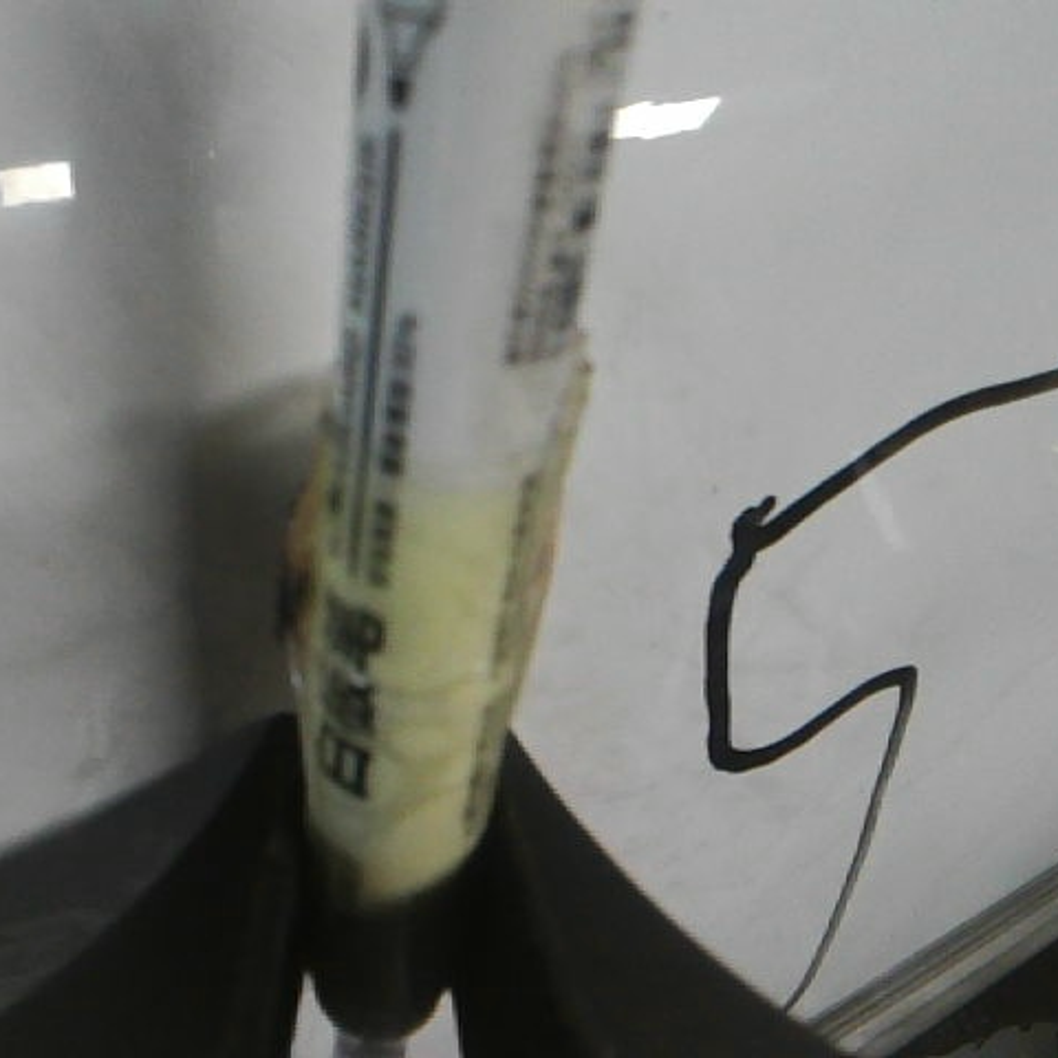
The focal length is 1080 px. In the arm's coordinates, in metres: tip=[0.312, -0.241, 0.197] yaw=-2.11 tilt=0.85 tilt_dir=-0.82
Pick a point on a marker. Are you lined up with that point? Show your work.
Marker: pixel (486, 98)
Going straight down, the gripper lands at: (379, 794)
Gap right in the image ≈ -0.021 m (measured parallel to the ground, though from here the point appears right of the landing spot)
Gap up in the image ≈ 0.022 m
Image right, in the arm's axes = (cos(yaw), sin(yaw)) = (cos(-2.11), sin(-2.11)) = (-0.513, -0.858)
Image up, in the arm's axes = (-sin(yaw), cos(yaw)) = (0.858, -0.513)
Move = gap right * image right + gap up * image up = -0.021 * (-0.513, -0.858) + 0.022 * (0.858, -0.513) = (0.030, 0.007) m
Target = tip + move = (0.312, -0.241) + (0.030, 0.007) = (0.342, -0.234) m
Distance to move = sqrt(0.030^2 + 0.007^2) = 0.031 m
Lined up (within 0.02 m)? 0.031 >= 0.02, so no
